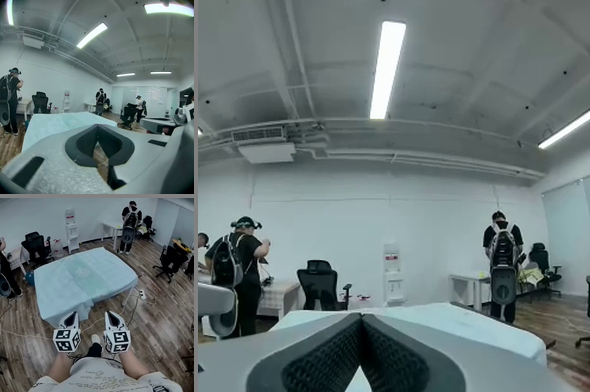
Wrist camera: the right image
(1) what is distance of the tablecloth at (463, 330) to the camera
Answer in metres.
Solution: 0.675 m, roughly.
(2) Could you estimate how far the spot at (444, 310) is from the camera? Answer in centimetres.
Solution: I'd say 96.4 cm.
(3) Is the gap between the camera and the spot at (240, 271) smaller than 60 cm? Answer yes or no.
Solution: no
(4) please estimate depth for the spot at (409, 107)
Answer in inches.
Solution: Approximately 127.6 in.
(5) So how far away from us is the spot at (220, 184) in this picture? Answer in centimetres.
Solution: Looks like 254.6 cm.
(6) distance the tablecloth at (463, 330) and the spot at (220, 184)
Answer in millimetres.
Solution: Around 4161 mm, point to point.
